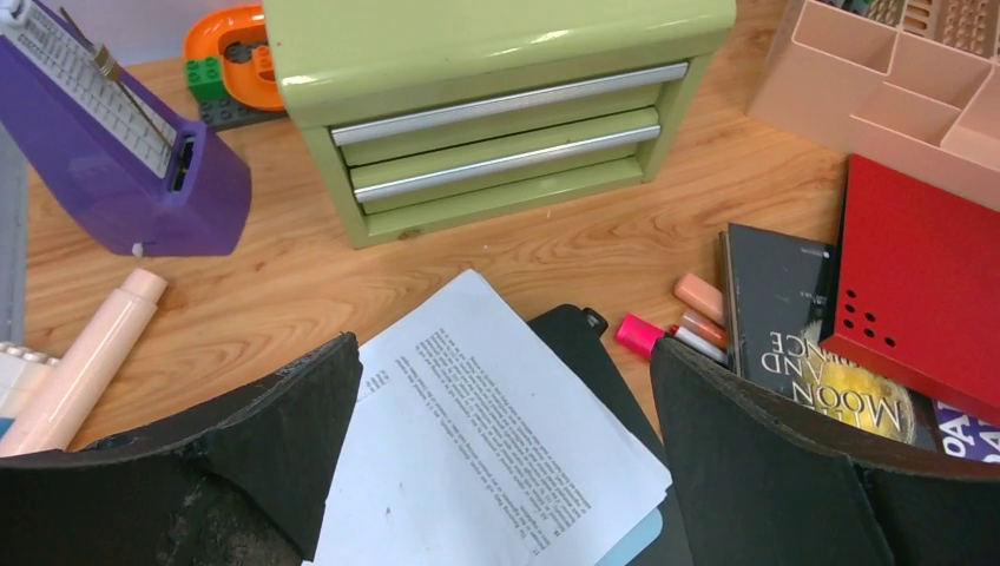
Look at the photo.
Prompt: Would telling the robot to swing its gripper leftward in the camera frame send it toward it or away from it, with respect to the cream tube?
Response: Toward it

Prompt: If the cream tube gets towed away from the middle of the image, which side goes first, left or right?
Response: Left

